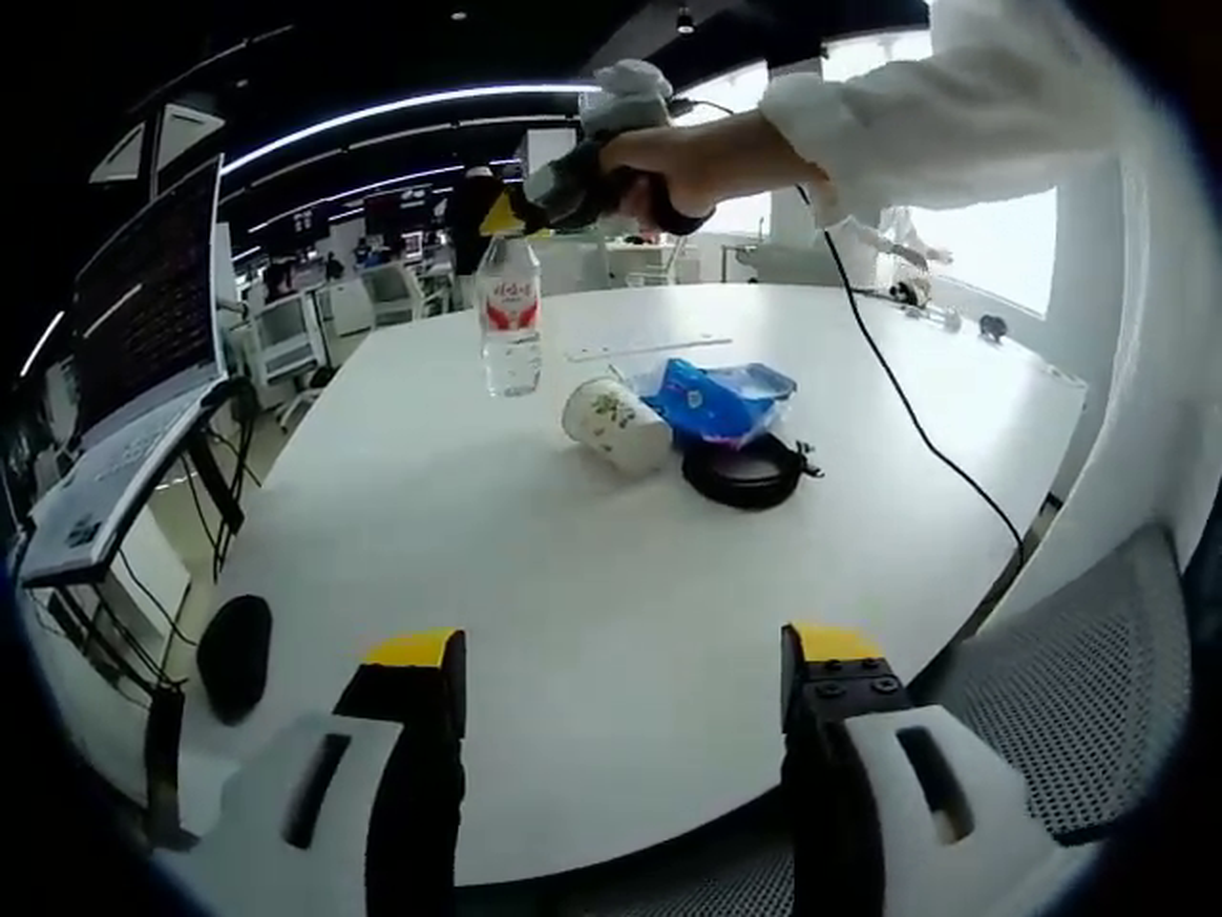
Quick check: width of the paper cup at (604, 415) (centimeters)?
5.9cm

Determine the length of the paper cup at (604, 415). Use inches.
4.0in

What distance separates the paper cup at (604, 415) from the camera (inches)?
13.3in

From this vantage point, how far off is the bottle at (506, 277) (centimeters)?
32.2cm

